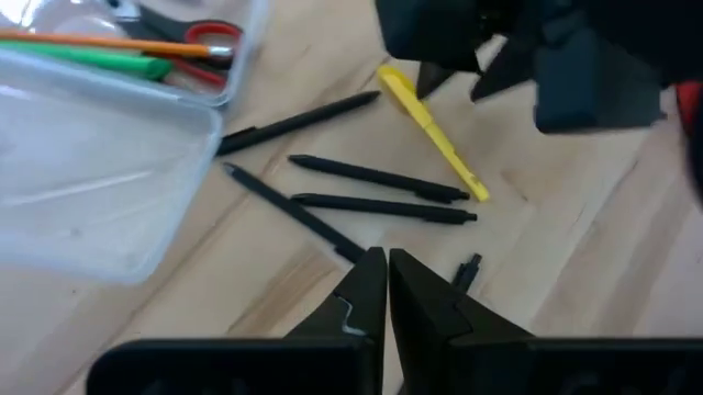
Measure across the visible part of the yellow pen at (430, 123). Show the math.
True size ≈ 15.5 cm
Edge pixels: (381, 66), (489, 193)
Size in the image = √((489 − 381)² + (193 − 66)²) = 167 px
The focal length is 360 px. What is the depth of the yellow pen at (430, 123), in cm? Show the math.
Depth = focal length × true size / size in the image = 360 × 15.5 / 167 = 33.4 cm
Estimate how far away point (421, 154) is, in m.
0.332
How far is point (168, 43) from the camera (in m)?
0.287
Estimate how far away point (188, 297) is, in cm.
26.8
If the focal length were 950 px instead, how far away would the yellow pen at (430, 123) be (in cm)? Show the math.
Depth = focal length × true size / size in the image = 950 × 15.5 / 167 = 88.2 cm
